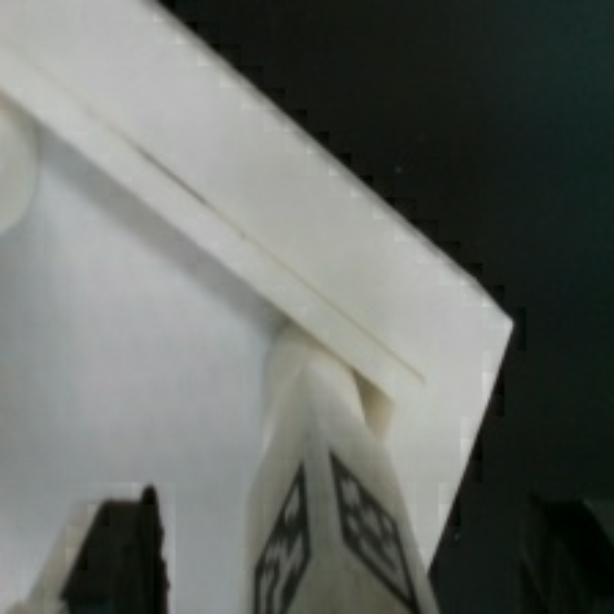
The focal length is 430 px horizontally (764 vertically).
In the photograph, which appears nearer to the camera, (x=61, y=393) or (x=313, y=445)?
(x=313, y=445)

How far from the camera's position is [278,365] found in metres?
0.146

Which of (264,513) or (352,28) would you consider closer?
(264,513)

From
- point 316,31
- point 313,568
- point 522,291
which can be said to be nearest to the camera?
point 313,568

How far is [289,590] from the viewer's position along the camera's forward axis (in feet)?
0.276

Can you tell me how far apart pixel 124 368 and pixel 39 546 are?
2.15 inches

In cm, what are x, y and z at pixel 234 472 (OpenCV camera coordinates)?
(-3.0, 3.7, 16.6)

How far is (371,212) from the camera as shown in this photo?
0.126 meters

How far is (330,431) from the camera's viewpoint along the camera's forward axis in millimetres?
97

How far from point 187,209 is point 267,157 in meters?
0.024

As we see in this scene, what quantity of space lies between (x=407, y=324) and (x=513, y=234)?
5.6cm

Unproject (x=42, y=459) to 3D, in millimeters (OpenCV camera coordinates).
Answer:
(-99, 32, 159)

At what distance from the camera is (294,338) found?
0.485 ft

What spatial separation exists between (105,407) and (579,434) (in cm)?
18.5

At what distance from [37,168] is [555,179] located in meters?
0.177

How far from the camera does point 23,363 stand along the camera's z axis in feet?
0.501

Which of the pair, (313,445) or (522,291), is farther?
(522,291)

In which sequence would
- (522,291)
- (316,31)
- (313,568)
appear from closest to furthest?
(313,568) < (316,31) < (522,291)

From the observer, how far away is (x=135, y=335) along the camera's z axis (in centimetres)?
15.4

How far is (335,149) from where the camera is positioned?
150 mm

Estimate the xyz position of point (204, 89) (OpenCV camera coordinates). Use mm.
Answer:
(-29, -32, 117)

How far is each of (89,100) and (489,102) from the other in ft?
0.415

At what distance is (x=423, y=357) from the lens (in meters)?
0.135
